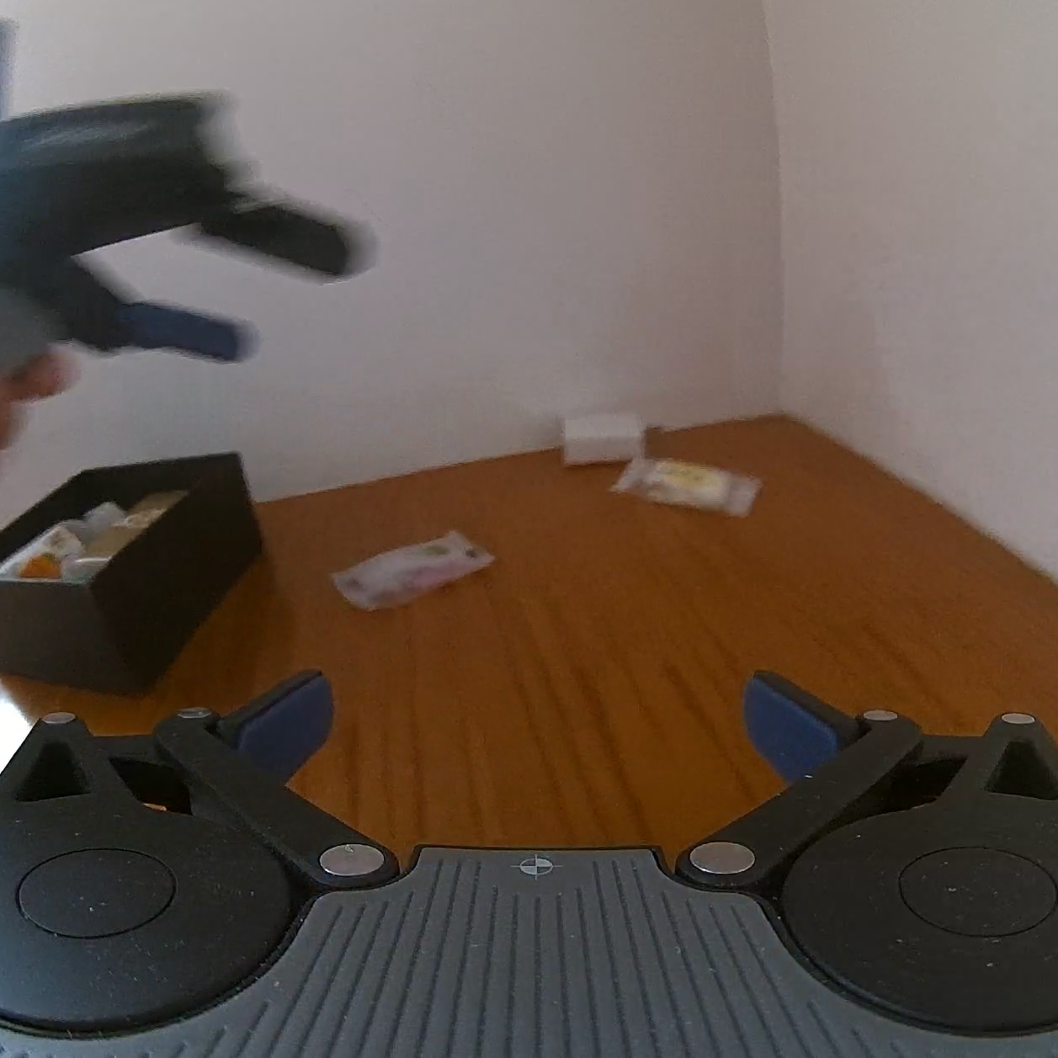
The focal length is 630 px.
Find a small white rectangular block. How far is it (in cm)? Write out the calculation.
Pixel: (602, 440)
Edge pixels: (561, 441), (645, 436)
Apparent span = √((645 - 561)² + (441 - 436)²) = 84 px
Real span ≈ 4.8 cm
Distance from the camera = focal length × real span / apparent span = 630 × 4.8 / 84 = 36.0 cm
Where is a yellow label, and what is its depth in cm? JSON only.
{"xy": [688, 484], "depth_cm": 31.1}
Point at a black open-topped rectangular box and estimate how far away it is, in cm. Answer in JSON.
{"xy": [105, 571], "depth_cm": 19.6}
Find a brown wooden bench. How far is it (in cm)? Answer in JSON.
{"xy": [610, 638], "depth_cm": 22.4}
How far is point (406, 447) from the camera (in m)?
0.38
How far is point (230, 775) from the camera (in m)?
0.07
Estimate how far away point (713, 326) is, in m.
0.39
